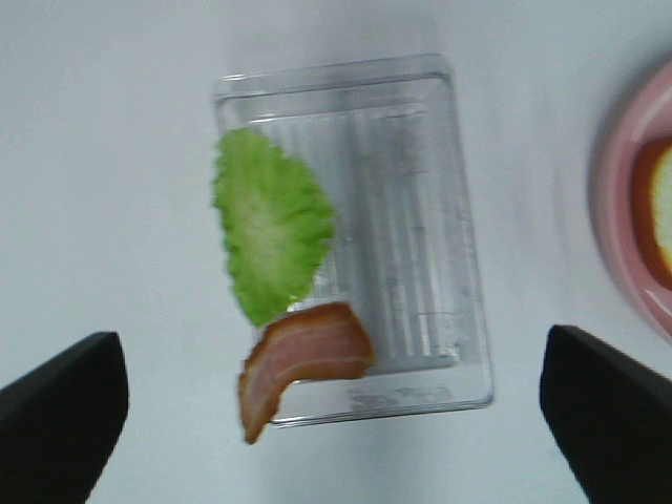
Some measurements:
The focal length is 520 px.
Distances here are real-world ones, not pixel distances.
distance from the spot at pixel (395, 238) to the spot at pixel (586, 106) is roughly 14.8 cm
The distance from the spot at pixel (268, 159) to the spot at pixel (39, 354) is 19.7 cm.
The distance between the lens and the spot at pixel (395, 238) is 33.9 cm.
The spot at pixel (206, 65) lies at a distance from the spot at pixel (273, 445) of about 25.1 cm.
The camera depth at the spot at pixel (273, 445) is 34.5 cm.
